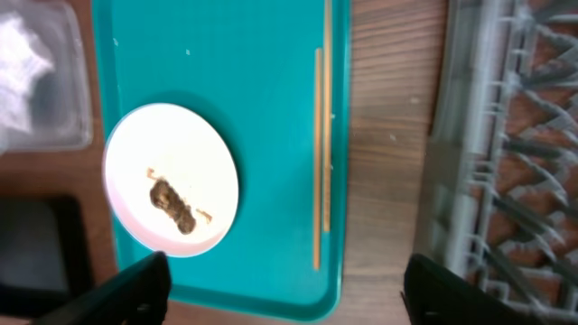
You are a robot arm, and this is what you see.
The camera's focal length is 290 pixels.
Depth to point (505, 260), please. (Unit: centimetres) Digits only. 27.6
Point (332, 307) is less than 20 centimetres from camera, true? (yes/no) No.
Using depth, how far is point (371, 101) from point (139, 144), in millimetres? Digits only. 280
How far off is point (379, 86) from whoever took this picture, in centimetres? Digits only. 29.1
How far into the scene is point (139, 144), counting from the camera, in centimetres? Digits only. 36.4
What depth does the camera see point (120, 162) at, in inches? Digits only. 14.6
